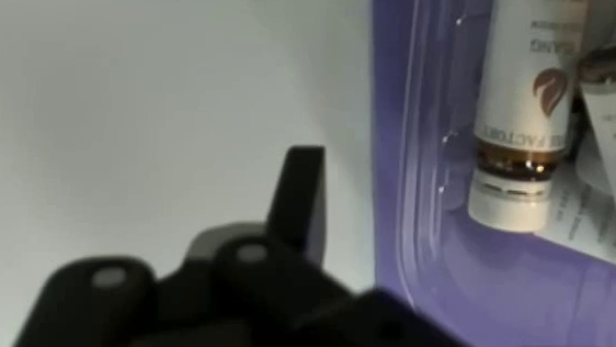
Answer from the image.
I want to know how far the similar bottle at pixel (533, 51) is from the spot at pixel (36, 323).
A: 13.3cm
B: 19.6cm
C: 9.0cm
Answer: A: 13.3cm
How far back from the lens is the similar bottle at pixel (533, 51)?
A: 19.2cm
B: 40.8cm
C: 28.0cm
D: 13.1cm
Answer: A: 19.2cm
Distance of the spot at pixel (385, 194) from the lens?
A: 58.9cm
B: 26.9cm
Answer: B: 26.9cm
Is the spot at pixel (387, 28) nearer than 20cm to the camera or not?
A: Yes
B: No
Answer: B: No
